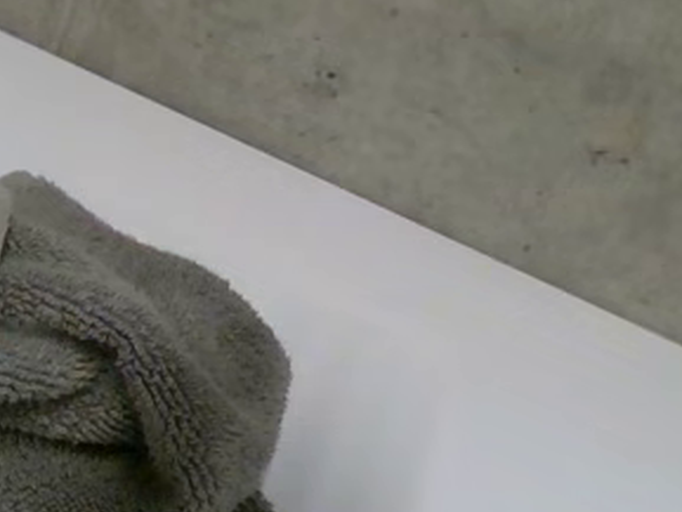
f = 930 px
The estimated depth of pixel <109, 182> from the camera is 586 mm.
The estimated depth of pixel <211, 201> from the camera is 616 mm.
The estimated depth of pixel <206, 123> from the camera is 714 mm.
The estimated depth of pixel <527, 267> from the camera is 710 mm.
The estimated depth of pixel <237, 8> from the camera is 671 mm.
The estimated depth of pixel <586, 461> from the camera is 536 mm.
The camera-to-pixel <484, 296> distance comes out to 655 mm.
